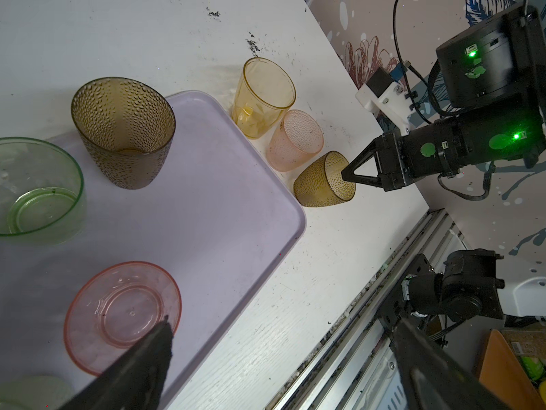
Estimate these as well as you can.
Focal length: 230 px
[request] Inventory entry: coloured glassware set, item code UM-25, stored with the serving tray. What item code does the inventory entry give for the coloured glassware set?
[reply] UM-25
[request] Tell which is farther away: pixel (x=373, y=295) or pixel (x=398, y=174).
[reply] Pixel (x=373, y=295).
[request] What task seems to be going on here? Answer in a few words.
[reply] Robot arm handling glassware
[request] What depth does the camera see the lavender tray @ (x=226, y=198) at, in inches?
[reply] ~13.1in.
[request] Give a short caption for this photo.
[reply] Robot arm beside colourful glassware
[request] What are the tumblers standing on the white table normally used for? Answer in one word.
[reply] Drinking
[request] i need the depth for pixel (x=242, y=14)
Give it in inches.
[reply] ~19.4in.
